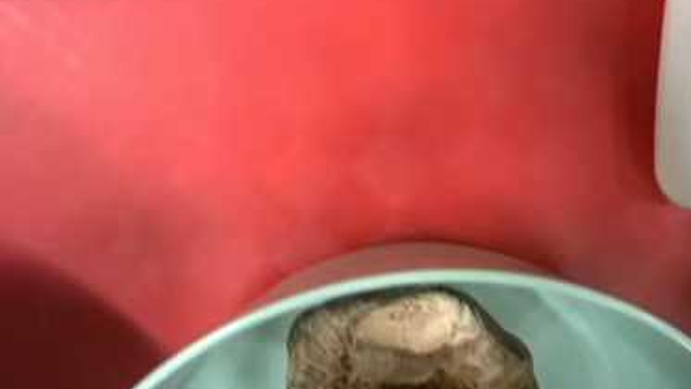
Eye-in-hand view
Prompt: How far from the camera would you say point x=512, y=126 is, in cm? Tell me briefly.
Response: The range from the camera to point x=512, y=126 is 11.6 cm.

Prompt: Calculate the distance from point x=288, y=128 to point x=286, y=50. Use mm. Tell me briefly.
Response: The Euclidean distance from point x=288, y=128 to point x=286, y=50 measures 14 mm.

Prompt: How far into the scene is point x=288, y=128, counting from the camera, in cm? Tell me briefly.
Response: Point x=288, y=128 appears at a camera distance of 11.9 cm.

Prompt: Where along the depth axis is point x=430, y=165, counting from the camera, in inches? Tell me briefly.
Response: The depth of point x=430, y=165 is 4.7 in.

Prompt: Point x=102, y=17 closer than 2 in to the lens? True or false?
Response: False.

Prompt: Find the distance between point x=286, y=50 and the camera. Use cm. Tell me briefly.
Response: Seen from the camera, point x=286, y=50 lies at a depth of 11.5 cm.

